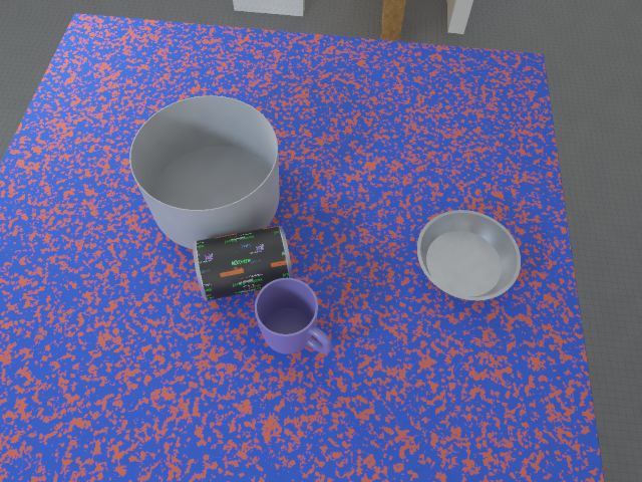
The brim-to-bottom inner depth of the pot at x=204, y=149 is 97 millimeters.
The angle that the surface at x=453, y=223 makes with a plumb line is 27 degrees.
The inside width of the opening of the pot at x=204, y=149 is 180 millimeters.
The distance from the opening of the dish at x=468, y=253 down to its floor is 26 millimeters.
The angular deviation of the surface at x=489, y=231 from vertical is 27 degrees.
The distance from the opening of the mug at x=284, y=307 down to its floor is 70 millimeters.
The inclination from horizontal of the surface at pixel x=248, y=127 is 89 degrees.
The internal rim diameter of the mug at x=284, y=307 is 66 millimeters.
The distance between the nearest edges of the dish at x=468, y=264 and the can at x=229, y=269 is 159 millimeters.
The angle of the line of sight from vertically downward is 30 degrees.
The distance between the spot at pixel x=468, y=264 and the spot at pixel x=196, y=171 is 399 millimeters.
